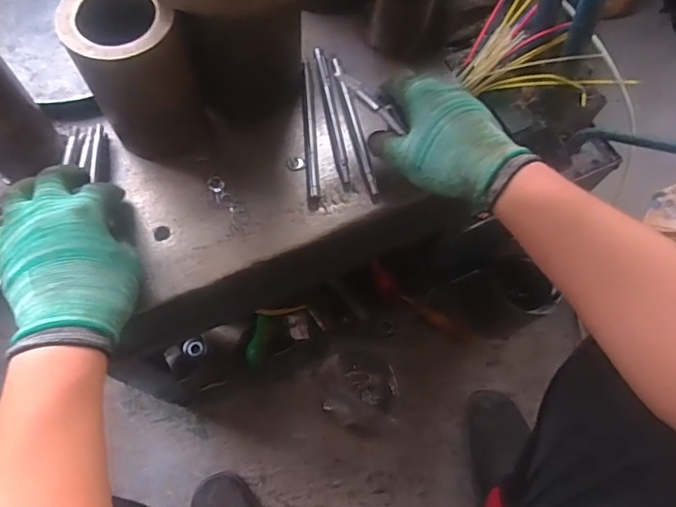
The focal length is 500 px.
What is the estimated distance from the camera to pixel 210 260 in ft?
1.453

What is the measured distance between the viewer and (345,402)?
0.756m

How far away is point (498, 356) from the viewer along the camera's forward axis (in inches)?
33.92

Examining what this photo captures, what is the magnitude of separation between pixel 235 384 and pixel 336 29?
0.530 meters

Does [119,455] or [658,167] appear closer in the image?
[119,455]

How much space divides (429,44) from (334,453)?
0.613 metres

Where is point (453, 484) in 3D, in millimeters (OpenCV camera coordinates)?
(179, 358, 779)

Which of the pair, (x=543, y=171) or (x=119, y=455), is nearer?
(x=543, y=171)

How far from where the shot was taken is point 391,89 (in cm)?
44.4

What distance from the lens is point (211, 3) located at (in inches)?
13.75

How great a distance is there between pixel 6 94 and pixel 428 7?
393mm

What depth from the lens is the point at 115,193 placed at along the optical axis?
438mm

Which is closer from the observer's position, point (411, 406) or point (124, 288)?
point (124, 288)

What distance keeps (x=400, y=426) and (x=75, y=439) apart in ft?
1.921

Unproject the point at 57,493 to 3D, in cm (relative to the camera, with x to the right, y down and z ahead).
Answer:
(-16.8, 14.4, 29.5)

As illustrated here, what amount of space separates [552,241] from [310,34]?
13.68 inches

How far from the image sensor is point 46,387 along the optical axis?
1.029 feet

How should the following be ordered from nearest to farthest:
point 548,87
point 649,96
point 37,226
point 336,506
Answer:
1. point 37,226
2. point 548,87
3. point 336,506
4. point 649,96

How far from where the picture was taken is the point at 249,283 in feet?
2.726

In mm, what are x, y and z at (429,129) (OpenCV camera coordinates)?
(74, -100, 405)

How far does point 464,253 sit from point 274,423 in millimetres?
437

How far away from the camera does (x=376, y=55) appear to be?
55.3cm

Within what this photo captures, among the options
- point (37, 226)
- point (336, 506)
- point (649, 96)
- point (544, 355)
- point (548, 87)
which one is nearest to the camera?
point (37, 226)
